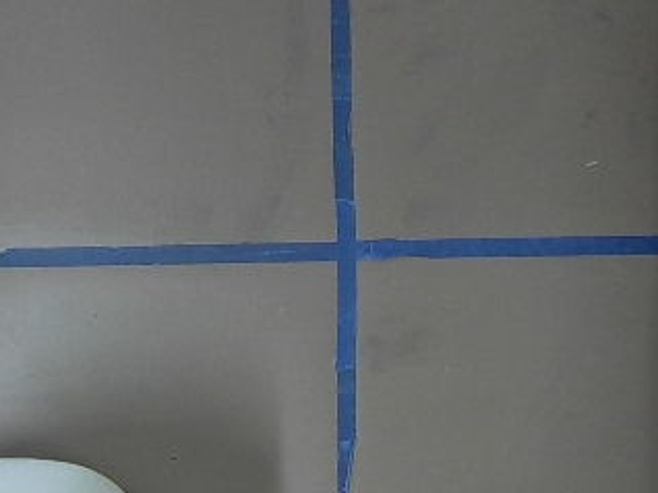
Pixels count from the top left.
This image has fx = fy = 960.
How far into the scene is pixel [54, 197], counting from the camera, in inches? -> 19.1 in or so.
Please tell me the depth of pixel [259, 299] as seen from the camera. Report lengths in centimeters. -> Roughly 49.2 cm.
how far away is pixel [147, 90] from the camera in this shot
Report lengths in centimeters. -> I'd say 47.9 cm.
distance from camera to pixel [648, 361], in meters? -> It's about 0.495 m away.
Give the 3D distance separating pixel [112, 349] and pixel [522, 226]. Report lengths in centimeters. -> ~22.0 cm
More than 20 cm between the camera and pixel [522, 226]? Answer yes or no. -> yes
